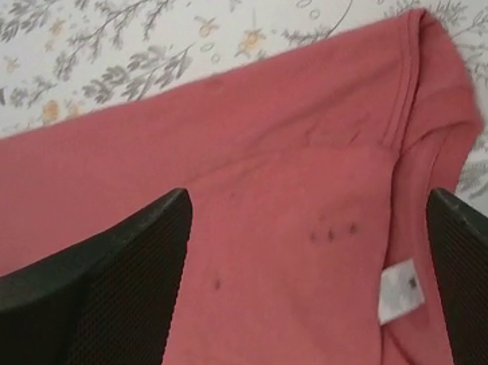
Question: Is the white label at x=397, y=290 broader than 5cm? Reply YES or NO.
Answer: NO

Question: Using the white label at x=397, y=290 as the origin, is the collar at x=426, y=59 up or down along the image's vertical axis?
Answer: up

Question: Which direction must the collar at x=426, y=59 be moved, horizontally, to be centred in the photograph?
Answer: left

